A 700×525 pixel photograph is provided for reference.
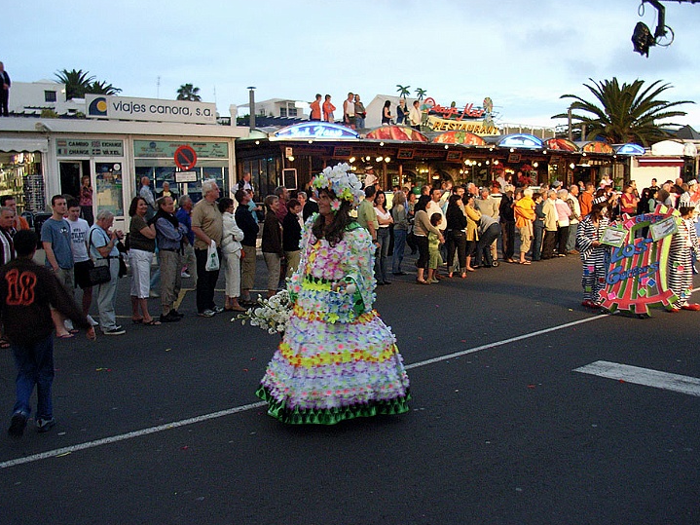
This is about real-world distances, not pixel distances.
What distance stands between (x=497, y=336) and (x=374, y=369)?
372 cm

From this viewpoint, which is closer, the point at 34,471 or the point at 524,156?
the point at 34,471

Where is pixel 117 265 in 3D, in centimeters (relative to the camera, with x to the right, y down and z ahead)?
(-325, 4, 932)

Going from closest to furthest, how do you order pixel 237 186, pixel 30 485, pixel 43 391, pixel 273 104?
pixel 30 485 < pixel 43 391 < pixel 237 186 < pixel 273 104

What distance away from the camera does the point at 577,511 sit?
3939 mm

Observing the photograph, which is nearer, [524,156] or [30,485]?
[30,485]

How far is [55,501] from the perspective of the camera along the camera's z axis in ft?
13.8

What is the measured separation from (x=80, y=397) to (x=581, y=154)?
2993 centimetres

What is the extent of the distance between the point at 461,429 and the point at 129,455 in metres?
2.56

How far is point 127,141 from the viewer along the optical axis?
1864 cm

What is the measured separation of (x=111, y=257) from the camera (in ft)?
30.4

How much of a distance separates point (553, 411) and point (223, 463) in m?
2.81

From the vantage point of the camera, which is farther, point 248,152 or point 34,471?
point 248,152

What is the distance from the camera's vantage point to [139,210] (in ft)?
30.9

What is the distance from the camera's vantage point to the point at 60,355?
319 inches

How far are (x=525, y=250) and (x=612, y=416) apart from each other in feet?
38.3

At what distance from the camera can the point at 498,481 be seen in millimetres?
4342

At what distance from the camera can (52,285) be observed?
5417mm

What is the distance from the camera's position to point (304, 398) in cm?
523

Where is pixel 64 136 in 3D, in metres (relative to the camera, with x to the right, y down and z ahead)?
(-7.50, -3.30, 17.52)

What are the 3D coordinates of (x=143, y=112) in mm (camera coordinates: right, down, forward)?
(-5862, -4258, 18990)

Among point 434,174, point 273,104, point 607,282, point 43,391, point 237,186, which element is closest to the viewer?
point 43,391

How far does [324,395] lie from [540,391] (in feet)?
7.43
